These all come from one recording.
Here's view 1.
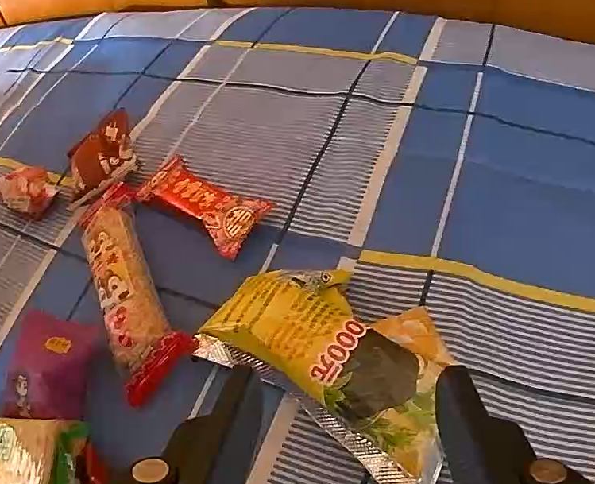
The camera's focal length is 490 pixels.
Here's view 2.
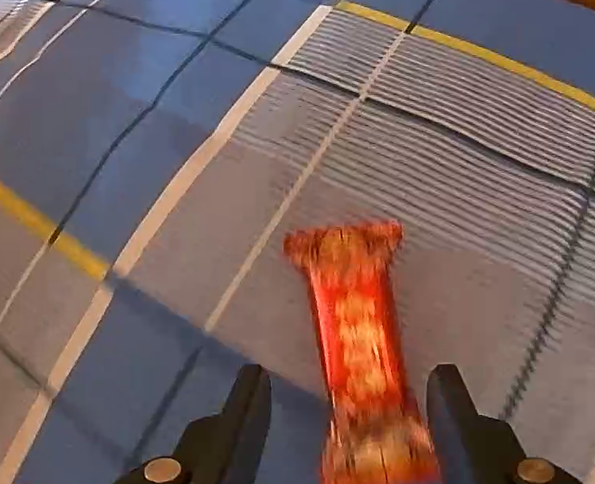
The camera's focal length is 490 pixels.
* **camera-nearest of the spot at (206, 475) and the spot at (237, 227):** the spot at (206, 475)
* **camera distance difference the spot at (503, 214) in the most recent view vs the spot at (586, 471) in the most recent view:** 0.039 meters
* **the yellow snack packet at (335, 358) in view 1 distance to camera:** 0.178 meters
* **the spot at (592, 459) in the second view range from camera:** 0.118 meters
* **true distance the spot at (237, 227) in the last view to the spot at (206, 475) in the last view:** 0.102 meters
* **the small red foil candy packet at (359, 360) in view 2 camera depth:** 0.136 meters
